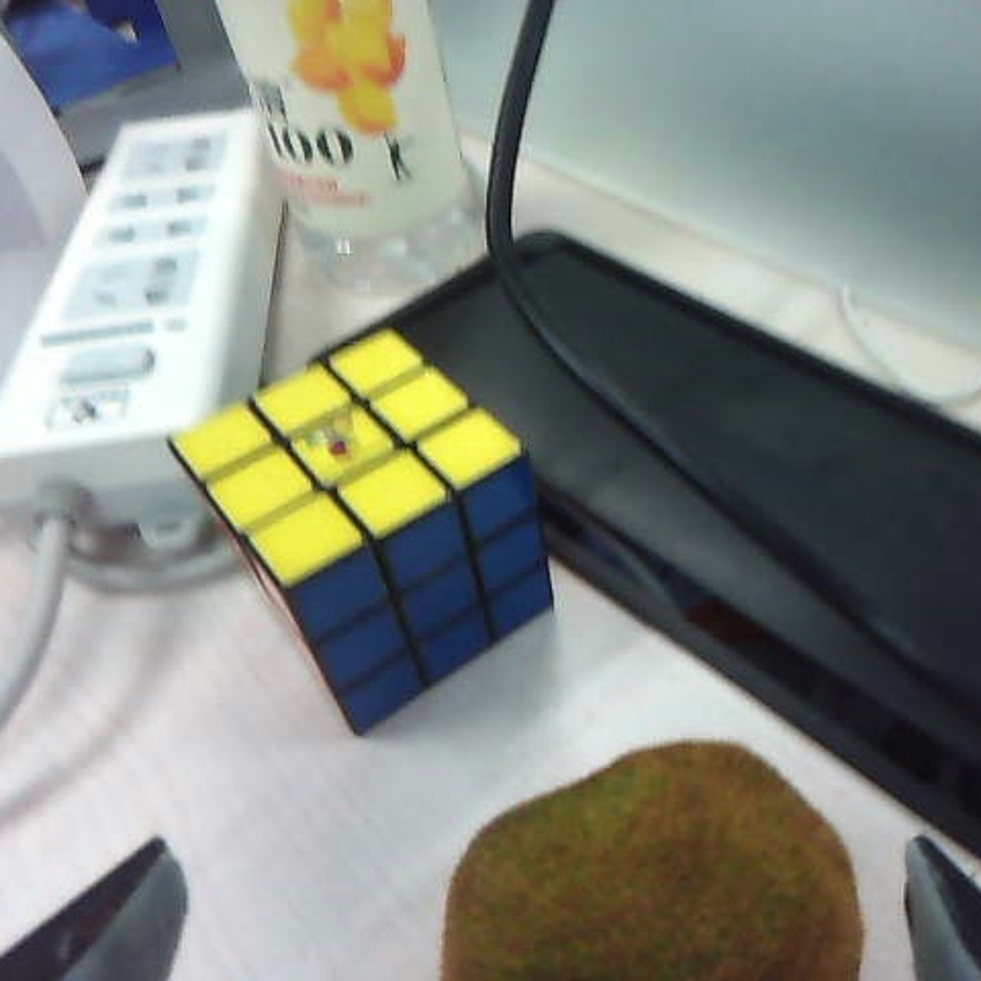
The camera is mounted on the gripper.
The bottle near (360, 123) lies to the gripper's left.
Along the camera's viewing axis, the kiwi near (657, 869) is 139 mm out.
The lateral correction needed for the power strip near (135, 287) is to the left.
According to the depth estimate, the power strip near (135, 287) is 268 mm from the camera.
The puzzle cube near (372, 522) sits 182 mm from the camera.
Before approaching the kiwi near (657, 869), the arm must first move 13 mm to the right and 40 mm down.
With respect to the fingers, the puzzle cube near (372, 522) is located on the left.
